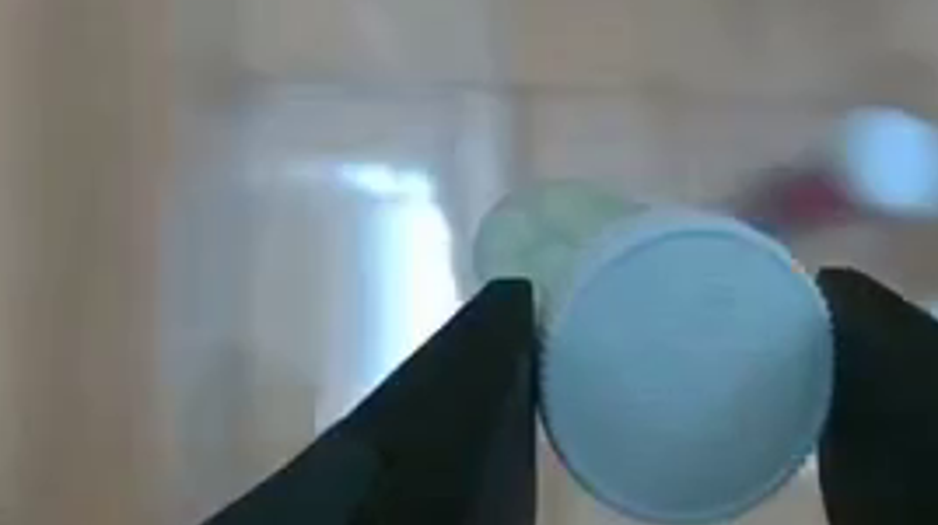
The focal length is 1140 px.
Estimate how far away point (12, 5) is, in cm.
29.3
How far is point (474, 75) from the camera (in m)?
0.33
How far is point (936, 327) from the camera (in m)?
0.09
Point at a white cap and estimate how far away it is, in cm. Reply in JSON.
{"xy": [684, 362], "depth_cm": 9.4}
